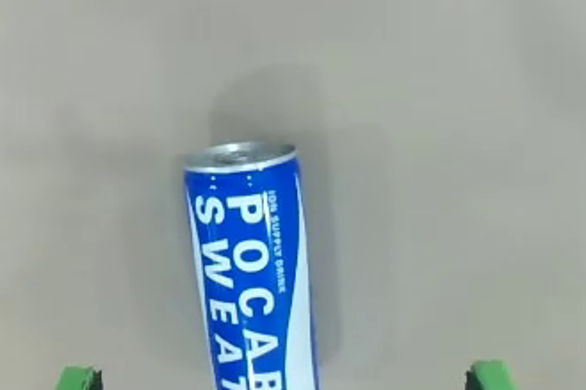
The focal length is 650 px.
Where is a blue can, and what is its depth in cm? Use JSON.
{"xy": [244, 186], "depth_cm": 26.0}
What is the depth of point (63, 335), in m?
0.357
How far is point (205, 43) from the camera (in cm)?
29.8
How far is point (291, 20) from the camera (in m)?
0.288
